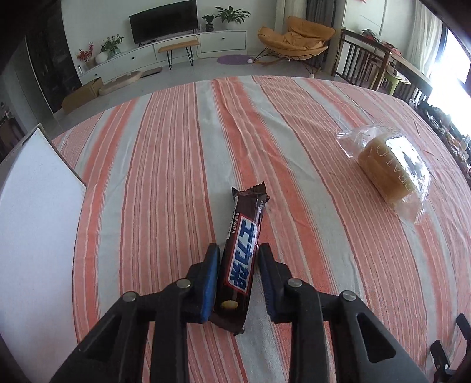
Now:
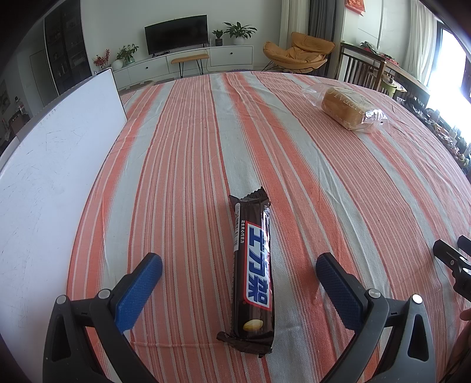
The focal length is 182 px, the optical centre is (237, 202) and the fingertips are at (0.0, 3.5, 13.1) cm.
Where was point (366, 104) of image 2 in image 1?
[417, 165]
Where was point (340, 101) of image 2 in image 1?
[388, 164]
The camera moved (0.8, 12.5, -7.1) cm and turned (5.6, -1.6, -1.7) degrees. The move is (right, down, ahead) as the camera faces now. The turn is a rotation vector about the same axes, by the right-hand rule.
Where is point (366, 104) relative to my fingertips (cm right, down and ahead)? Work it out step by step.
In image 1: (417, 165)
Lens distortion: too large to triangulate
Estimated depth ≈ 18.5 cm
Right of the camera ≈ 18.8 cm
Down from the camera ≈ -14.2 cm
From the fingertips = (right, down, depth) − fingertips = (18.8, -14.2, 18.5) − (0.0, 3.5, 13.1) = (18.8, -17.7, 5.4) cm
Is that point where the fingertips would close? no
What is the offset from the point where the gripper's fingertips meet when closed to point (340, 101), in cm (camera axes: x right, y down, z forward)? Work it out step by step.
In image 1: (388, 164)
Lens distortion: too large to triangulate
Estimated depth ≈ 19.4 cm
Right of the camera ≈ 14.2 cm
Down from the camera ≈ -14.0 cm
From the fingertips = (right, down, depth) − fingertips = (14.2, -14.0, 19.4) − (0.0, 3.5, 13.1) = (14.2, -17.5, 6.3) cm
Is that point where the fingertips would close? no
